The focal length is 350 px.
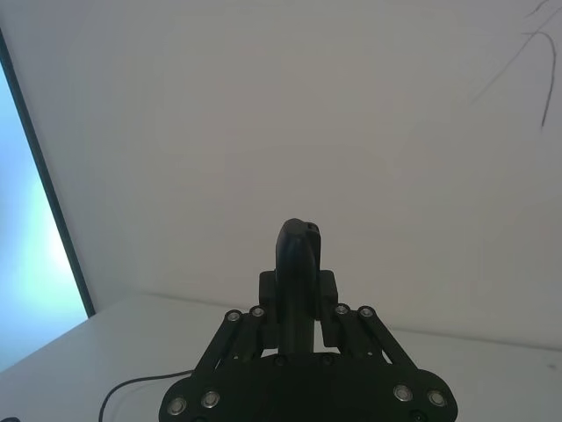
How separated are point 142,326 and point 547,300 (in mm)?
684

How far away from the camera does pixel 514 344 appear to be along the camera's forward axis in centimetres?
48.7

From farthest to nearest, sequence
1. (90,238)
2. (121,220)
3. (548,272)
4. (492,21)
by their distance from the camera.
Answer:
(90,238) > (121,220) > (548,272) > (492,21)

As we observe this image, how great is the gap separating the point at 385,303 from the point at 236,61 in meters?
0.446

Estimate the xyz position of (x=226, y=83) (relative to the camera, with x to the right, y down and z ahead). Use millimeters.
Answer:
(-83, -200, 543)

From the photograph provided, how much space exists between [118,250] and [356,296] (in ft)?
1.866

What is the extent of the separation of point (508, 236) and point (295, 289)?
1.355 ft

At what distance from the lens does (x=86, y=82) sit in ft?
2.203

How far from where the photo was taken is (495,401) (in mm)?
410

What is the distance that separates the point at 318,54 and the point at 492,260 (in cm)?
36.6

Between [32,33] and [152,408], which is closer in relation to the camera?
[152,408]

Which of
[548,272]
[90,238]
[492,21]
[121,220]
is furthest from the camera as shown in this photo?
[90,238]

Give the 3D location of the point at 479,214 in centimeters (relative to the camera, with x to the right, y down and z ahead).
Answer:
(26.4, 0.5, 45.2)

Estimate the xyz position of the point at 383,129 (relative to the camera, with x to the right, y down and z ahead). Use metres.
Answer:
(0.141, -0.110, 0.466)

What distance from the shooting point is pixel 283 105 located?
516 millimetres

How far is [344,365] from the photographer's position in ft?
0.364

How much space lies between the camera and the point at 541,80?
37.0cm

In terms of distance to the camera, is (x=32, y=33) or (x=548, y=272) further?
(x=32, y=33)

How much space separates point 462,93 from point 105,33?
23.27 inches

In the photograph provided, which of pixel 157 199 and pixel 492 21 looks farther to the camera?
pixel 157 199

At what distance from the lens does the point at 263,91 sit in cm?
52.0

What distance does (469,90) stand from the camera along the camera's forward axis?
0.407 meters

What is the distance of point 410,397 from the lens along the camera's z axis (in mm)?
99
